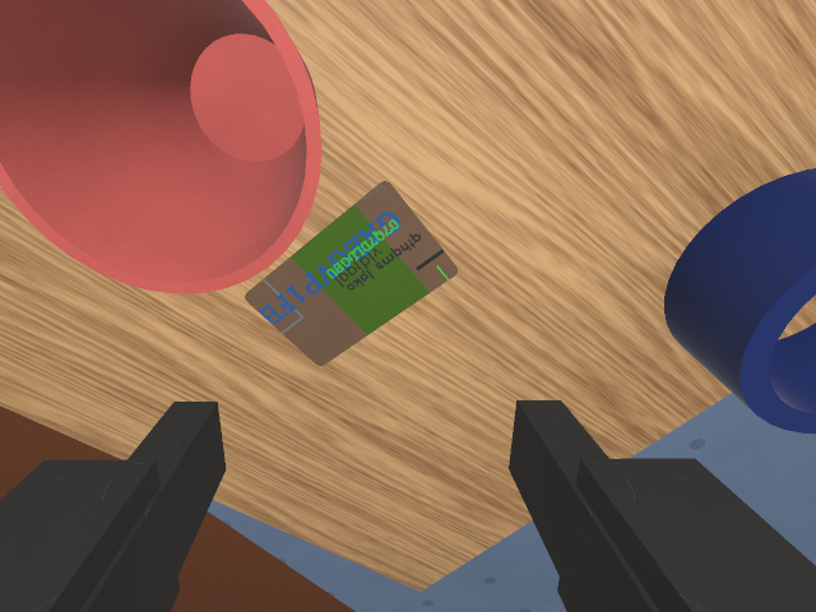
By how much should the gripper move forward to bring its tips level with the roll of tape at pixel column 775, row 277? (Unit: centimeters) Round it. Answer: 5 cm more.
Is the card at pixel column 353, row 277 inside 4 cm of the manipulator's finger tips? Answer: no
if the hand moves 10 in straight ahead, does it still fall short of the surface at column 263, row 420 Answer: no
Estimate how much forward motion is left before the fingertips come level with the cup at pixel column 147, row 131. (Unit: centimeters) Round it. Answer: 4 cm ahead.
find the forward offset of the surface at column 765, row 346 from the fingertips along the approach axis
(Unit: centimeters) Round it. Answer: 4 cm or so.
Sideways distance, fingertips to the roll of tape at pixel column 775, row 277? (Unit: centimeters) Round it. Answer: Close to 14 cm to the right.
